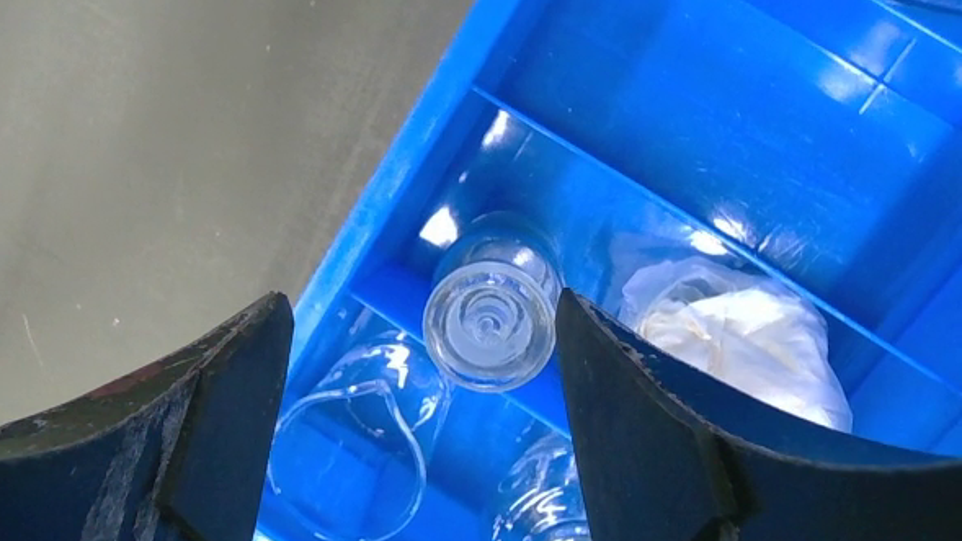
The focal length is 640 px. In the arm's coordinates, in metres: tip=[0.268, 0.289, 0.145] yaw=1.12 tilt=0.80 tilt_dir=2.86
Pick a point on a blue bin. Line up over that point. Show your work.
Blue bin: pixel (662, 84)
Where the gripper would land: (446, 280)
Offset right in the picture ≈ 0.074 m
Offset up in the picture ≈ 0.066 m
Picture right, in the arm's axes = (cos(yaw), sin(yaw)) = (cos(1.12), sin(1.12)) = (0.436, 0.900)
Picture up, in the arm's axes = (-sin(yaw), cos(yaw)) = (-0.900, 0.436)
Move = offset right * picture right + offset up * picture up = 0.074 * (0.436, 0.900) + 0.066 * (-0.900, 0.436) = (-0.027, 0.095) m
Goal = tip + move = (0.268, 0.289) + (-0.027, 0.095) = (0.241, 0.384) m
Distance to move = sqrt((-0.027)^2 + 0.095^2) = 0.099 m
Lined up to begin with (within 0.02 m)? 0.099 >= 0.02, so no
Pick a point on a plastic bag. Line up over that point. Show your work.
Plastic bag: pixel (730, 322)
Where the gripper would land: (446, 280)
Offset right in the picture ≈ 0.098 m
Offset up in the picture ≈ -0.025 m
Picture right, in the arm's axes = (cos(yaw), sin(yaw)) = (cos(1.12), sin(1.12)) = (0.436, 0.900)
Picture up, in the arm's axes = (-sin(yaw), cos(yaw)) = (-0.900, 0.436)
Move = offset right * picture right + offset up * picture up = 0.098 * (0.436, 0.900) + (-0.025) * (-0.900, 0.436) = (0.065, 0.077) m
Goal = tip + move = (0.268, 0.289) + (0.065, 0.077) = (0.333, 0.366) m
Distance to move = sqrt(0.065^2 + 0.077^2) = 0.101 m
Lined up to begin with (within 0.02 m)? 0.101 >= 0.02, so no
